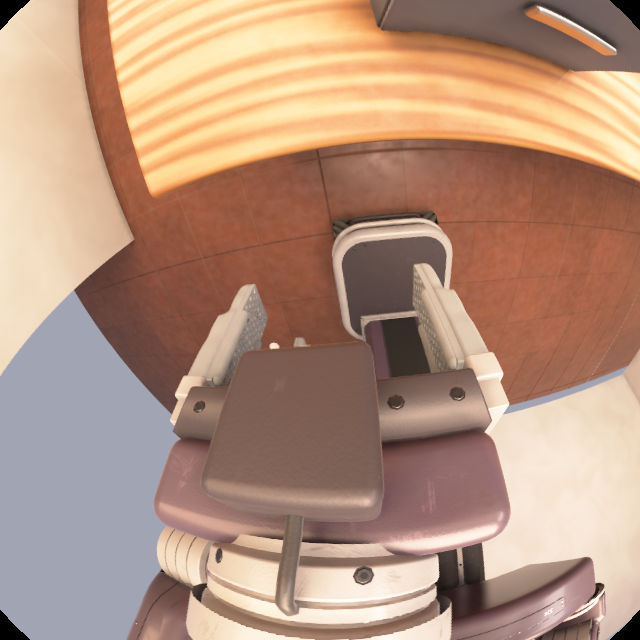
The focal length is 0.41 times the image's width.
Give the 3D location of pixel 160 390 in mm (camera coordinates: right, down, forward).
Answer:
(-1361, 602, 1877)

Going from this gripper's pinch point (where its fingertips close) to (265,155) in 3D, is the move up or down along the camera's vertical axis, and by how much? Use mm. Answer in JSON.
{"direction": "up", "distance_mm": 143}

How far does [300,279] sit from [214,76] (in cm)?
98.0

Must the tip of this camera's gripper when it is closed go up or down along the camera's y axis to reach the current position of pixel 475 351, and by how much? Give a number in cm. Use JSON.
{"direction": "down", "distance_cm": 2.8}

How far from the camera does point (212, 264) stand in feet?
3.618

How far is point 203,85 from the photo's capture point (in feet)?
0.526

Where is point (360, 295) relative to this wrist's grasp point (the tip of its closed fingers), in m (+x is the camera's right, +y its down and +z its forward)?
(0.128, -0.067, 0.717)

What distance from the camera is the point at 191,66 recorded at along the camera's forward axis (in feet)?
0.472

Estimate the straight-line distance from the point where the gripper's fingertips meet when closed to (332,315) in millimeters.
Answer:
1095

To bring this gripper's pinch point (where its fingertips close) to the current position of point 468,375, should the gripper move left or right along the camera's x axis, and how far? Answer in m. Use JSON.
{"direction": "right", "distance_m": 0.034}

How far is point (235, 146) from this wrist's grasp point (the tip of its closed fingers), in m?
0.184

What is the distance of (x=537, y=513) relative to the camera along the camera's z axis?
108.7cm

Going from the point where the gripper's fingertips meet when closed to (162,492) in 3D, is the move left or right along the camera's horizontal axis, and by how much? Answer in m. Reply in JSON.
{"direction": "left", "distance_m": 0.053}

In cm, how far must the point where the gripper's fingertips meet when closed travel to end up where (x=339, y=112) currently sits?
17.3

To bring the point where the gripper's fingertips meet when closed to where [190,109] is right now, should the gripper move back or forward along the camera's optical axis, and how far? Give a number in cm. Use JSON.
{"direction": "forward", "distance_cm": 1.9}

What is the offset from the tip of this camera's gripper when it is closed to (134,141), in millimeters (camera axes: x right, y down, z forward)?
(-218, -184, 33)

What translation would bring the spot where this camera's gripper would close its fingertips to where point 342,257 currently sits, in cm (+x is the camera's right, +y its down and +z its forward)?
(6.0, -17.7, 63.3)

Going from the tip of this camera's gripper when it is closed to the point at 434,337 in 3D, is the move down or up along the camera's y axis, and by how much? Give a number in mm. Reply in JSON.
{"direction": "down", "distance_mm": 25}

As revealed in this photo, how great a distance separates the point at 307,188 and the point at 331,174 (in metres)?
0.104
